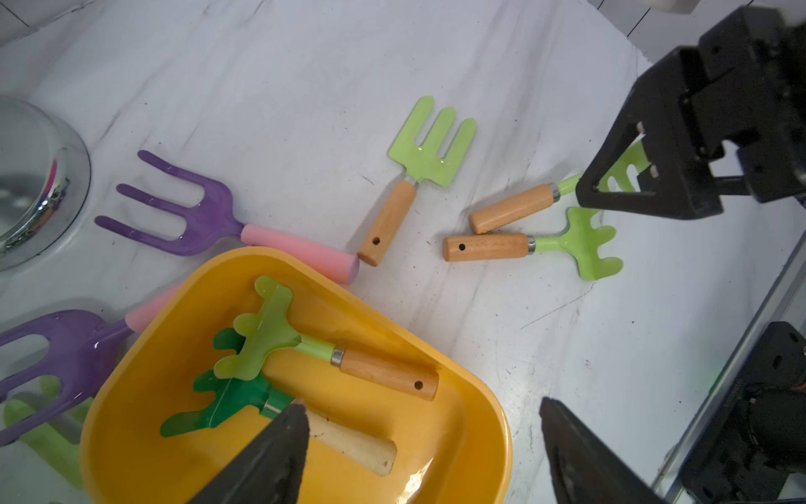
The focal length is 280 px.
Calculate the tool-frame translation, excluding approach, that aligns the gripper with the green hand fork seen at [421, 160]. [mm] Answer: 6 millimetres right; 38 millimetres up.
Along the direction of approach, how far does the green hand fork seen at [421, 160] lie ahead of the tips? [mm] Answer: Around 228 millimetres.
